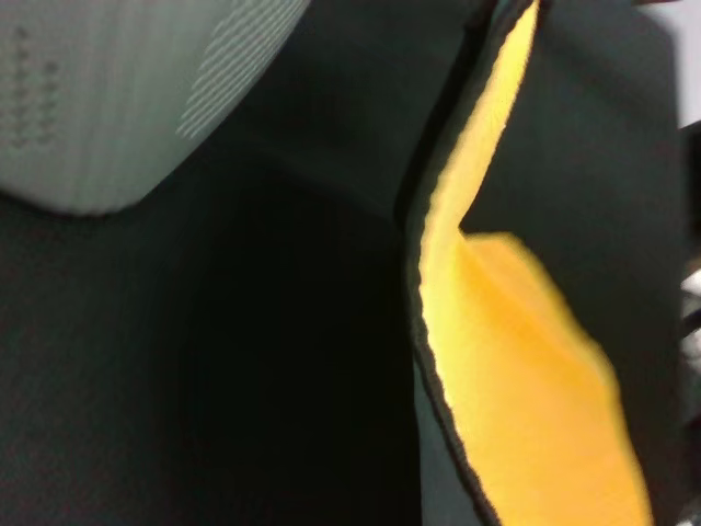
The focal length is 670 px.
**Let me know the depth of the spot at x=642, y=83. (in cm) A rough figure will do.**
Approx. 59 cm

